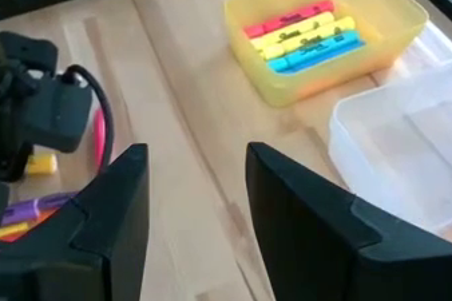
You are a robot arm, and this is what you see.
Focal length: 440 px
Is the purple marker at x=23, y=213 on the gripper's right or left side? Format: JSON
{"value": "left"}
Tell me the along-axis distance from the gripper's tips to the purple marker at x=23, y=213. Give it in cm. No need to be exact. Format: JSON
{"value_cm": 24}
